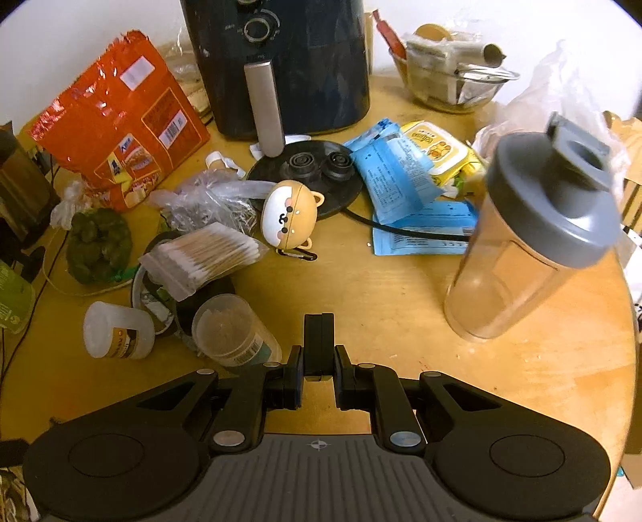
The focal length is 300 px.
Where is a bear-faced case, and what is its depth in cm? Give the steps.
Pixel: (289, 217)
Edge pixels: (280, 251), (299, 182)
Size in the image = √((299 - 280)² + (251 - 182)²) = 72 px
Actual size ≈ 7.0 cm
Distance from the camera = focal length · actual size / size in the image = 300 · 7.0 / 72 = 29.2 cm
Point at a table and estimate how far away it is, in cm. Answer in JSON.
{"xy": [401, 288], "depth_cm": 28.2}
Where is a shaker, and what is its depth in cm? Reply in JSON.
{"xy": [533, 237], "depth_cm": 11.6}
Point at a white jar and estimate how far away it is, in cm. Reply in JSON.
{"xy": [116, 329], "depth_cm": 22.1}
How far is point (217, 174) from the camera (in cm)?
32.6
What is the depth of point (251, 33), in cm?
25.9
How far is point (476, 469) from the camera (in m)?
0.044
